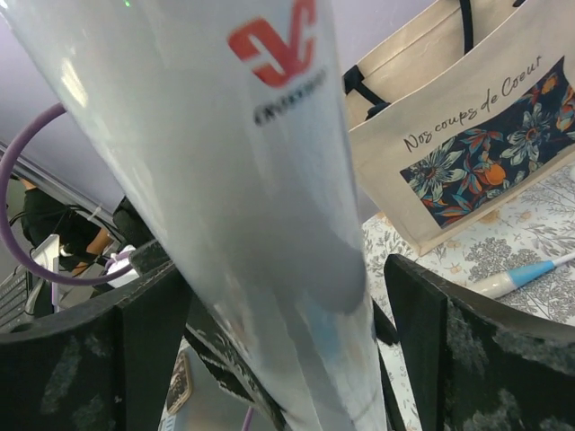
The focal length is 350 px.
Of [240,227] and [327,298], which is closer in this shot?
[240,227]

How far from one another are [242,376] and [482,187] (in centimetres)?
45.3

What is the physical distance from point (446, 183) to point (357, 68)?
0.21 m

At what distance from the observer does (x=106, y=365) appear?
0.08m

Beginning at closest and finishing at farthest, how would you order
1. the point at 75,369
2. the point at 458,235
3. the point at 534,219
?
the point at 75,369
the point at 534,219
the point at 458,235

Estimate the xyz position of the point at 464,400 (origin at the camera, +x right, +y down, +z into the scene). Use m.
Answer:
(0.041, 0.043, 0.083)

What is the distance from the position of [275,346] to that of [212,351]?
0.08 metres

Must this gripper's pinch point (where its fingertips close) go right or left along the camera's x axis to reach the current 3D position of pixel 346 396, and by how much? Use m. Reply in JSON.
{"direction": "right", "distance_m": 0.027}

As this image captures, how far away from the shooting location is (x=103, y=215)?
0.69 metres

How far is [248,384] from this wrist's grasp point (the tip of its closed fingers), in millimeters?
64

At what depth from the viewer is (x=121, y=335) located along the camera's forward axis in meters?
0.09

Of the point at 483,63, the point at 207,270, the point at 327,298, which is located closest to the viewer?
the point at 207,270

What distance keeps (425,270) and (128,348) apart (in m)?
0.10

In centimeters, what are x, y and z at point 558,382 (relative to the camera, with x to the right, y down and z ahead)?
(4.2, 2.5, 5.4)

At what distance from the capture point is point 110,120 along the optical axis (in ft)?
0.22

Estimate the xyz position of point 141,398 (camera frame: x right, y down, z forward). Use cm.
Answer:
(-4.3, 5.1, 10.0)

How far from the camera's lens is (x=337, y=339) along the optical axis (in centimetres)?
14.4

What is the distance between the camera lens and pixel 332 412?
6.23 inches

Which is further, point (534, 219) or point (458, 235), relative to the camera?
point (458, 235)

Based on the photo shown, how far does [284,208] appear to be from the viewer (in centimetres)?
7.9

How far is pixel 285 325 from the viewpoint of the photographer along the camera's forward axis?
0.13 metres

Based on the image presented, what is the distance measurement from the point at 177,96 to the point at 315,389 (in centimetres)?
13.5

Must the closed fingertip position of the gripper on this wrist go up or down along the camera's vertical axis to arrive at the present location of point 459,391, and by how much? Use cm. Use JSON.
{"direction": "down", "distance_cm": 2.3}

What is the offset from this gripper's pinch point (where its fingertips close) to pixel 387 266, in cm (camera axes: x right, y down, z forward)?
(4.3, 0.1, 0.2)

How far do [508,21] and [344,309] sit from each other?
0.37 meters

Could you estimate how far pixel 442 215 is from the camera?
522mm

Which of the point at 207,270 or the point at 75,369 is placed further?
the point at 207,270
